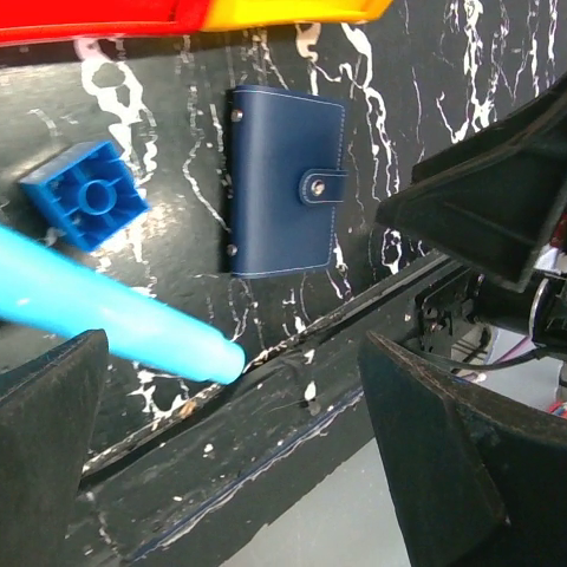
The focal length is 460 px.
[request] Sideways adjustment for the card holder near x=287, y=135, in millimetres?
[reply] right by 29
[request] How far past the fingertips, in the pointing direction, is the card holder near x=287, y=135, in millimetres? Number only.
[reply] 148
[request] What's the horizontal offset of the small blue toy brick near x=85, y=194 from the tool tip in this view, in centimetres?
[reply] left by 5.9
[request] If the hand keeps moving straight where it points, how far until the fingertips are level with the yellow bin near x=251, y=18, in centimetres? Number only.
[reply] 14.5
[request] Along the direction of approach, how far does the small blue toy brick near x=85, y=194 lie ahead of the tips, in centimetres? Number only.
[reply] 6.3
